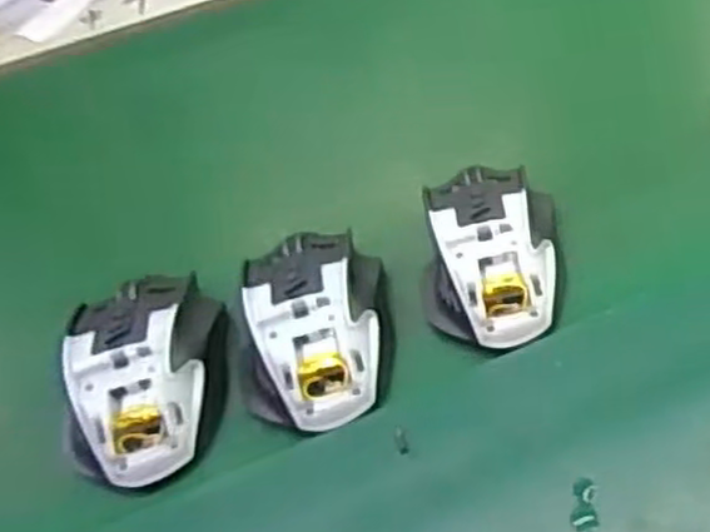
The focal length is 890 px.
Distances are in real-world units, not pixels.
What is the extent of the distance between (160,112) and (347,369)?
0.514m

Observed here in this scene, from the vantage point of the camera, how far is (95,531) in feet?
1.482

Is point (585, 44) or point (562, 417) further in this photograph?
point (585, 44)

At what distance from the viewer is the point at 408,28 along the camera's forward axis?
2.761 feet

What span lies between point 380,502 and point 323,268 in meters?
0.122

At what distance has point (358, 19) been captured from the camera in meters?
0.846

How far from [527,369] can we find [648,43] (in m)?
0.605

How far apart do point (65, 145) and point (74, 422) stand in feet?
1.408

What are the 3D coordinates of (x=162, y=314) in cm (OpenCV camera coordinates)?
(-8.7, 2.2, 47.8)

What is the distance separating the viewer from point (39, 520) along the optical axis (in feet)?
1.524

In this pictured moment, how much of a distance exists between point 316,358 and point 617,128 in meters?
0.604

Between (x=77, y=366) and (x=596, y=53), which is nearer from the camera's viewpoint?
(x=77, y=366)

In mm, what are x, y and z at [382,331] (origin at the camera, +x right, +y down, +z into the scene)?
(17, 32, 461)

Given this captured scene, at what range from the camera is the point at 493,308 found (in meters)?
0.451

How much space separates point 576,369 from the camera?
42.6cm

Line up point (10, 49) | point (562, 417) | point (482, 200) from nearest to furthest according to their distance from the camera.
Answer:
point (562, 417), point (482, 200), point (10, 49)

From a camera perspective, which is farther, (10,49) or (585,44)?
(585,44)

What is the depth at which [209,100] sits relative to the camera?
90.3 centimetres

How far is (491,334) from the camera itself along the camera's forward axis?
448 mm

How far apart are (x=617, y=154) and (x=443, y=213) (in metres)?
0.540

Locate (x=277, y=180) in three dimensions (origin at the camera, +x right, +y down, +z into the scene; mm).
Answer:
(-70, -87, 942)

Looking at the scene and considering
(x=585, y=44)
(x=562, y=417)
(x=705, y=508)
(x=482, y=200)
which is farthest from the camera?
(x=585, y=44)

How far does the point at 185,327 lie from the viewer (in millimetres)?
481
